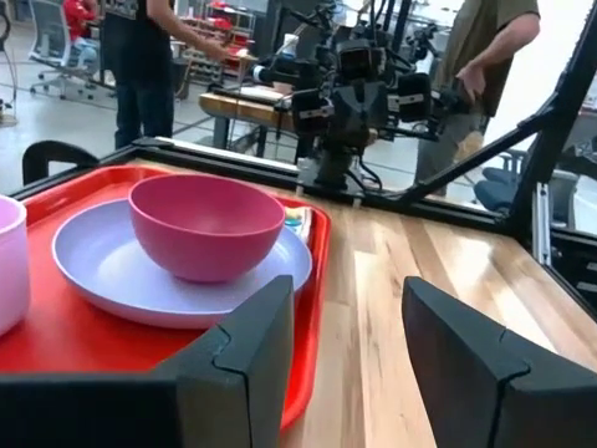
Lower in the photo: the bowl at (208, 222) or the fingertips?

The fingertips.

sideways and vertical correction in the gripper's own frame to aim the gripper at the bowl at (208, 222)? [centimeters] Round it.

Left 13 centimeters and down 9 centimeters.

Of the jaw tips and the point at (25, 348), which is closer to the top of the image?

The jaw tips.

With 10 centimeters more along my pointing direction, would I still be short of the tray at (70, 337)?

Yep.

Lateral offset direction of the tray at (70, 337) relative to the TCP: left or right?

Left.

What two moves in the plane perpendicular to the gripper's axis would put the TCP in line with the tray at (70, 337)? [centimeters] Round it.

Left 20 centimeters and down 13 centimeters.

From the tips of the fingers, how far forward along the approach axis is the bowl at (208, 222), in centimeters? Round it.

Roughly 33 centimeters.

